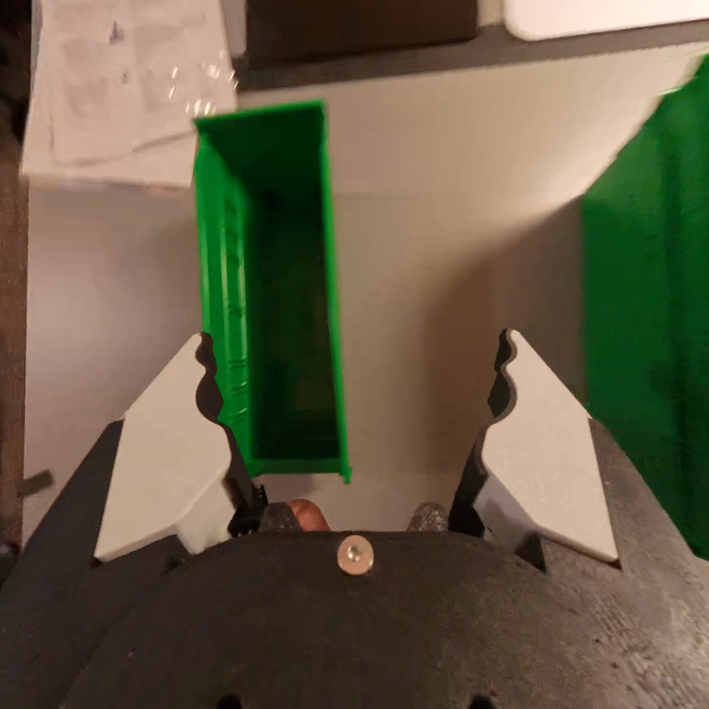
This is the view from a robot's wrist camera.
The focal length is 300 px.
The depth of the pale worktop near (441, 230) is 12.1 inches.
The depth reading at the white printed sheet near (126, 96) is 13.5 inches.
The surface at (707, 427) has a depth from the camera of 6.6 inches.
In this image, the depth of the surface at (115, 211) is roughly 13.5 inches.
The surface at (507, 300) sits 11.7 inches from the camera.
